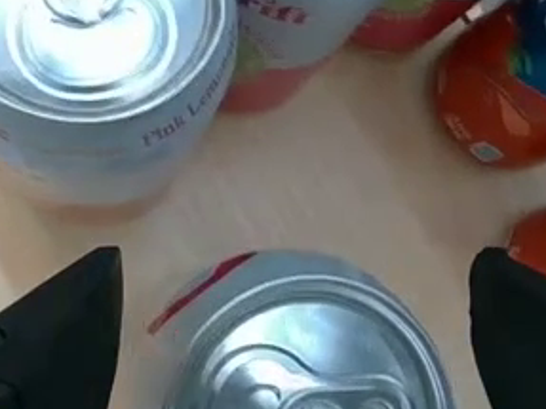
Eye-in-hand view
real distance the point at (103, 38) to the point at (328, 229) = 14.9 cm
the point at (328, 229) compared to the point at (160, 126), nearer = the point at (160, 126)
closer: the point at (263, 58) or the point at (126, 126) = the point at (126, 126)
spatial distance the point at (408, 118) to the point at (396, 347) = 16.2 cm
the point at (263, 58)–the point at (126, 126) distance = 7.2 cm
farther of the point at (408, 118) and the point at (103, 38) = the point at (408, 118)
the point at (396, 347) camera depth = 11.2 cm
